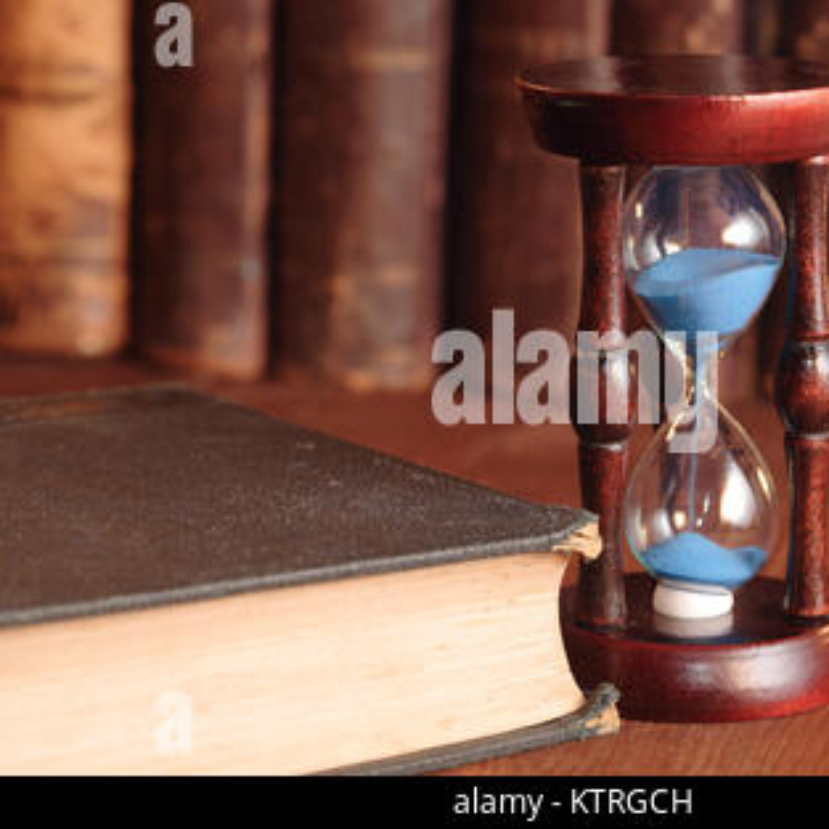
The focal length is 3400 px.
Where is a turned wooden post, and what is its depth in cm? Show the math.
Pixel: (809, 395)
Edges: (809, 618), (814, 157)
Apparent size = sqrt((814 - 809)**2 + (618 - 157)**2) = 461 px
Real size ~ 9.0 cm
Depth = focal length * real size / apparent size = 3400 * 9.0 / 461 = 66.4 cm
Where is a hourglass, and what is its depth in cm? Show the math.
Pixel: (700, 443)
Edges: (689, 56), (716, 719)
Apparent size = sqrt((716 - 689)**2 + (719 - 56)**2) = 664 px
Real size ~ 12.9 cm
Depth = focal length * real size / apparent size = 3400 * 12.9 / 664 = 66.1 cm
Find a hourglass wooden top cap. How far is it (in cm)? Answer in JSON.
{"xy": [689, 109], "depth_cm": 63.7}
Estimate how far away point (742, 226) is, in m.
0.661
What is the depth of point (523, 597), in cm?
63.2
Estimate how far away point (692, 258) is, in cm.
65.9
